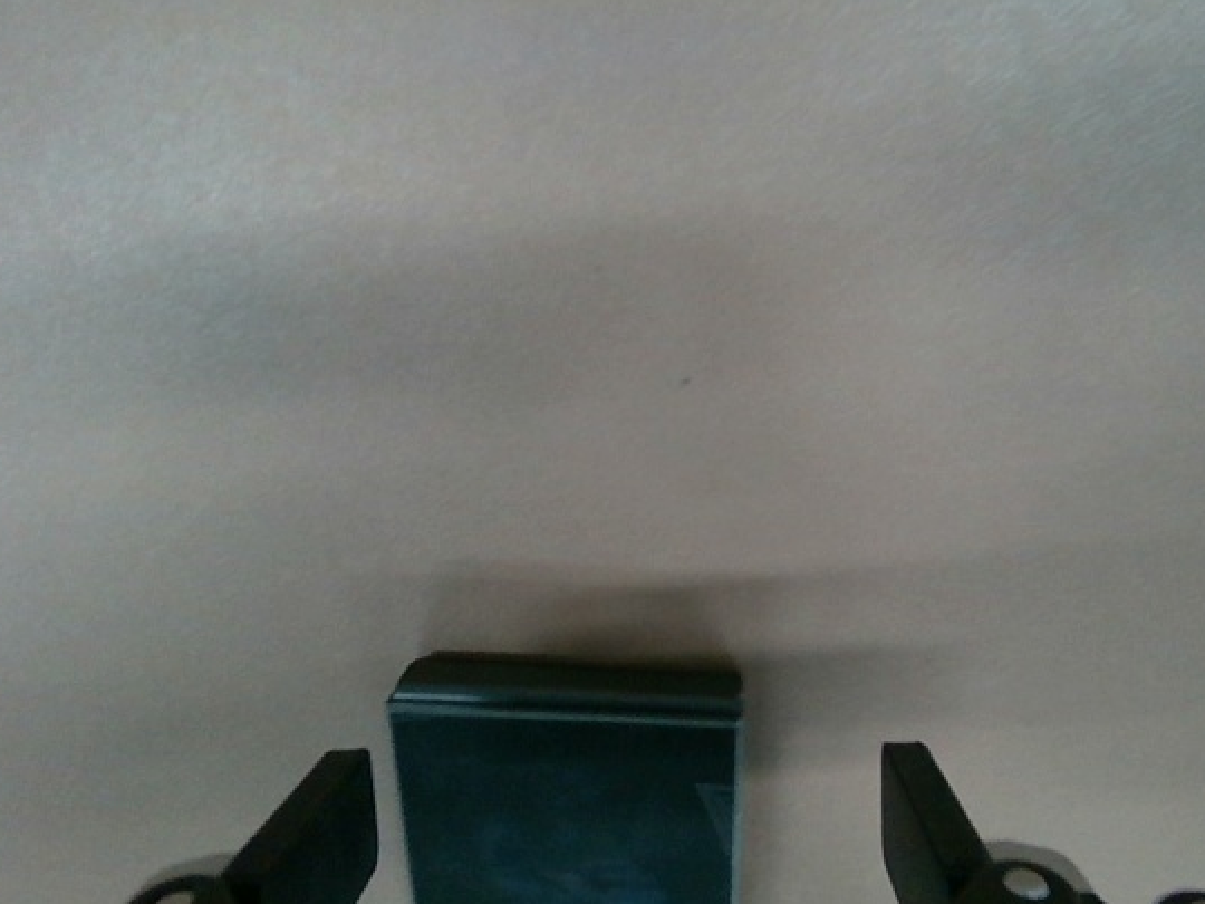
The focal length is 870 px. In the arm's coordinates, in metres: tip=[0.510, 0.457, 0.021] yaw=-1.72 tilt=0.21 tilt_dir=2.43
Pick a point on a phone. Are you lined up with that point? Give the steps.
Phone: at (565, 813)
Spot straight below the gripper: (631, 752)
Gap right in the picture ≈ -0.014 m
Gap up in the picture ≈ -0.016 m
Picture right, in the arm's axes = (cos(yaw), sin(yaw)) = (cos(-1.72), sin(-1.72)) = (-0.149, -0.989)
Picture up, in the arm's axes = (-sin(yaw), cos(yaw)) = (0.989, -0.149)
Move = gap right * picture right + gap up * picture up = -0.014 * (-0.149, -0.989) + (-0.016) * (0.989, -0.149) = (-0.014, 0.016) m
Target = tip + move = (0.510, 0.457) + (-0.014, 0.016) = (0.496, 0.473) m
Length of the move = sqrt((-0.014)^2 + 0.016^2) = 0.021 m
Lined up (within 0.02 m)? 0.021 >= 0.02, so no
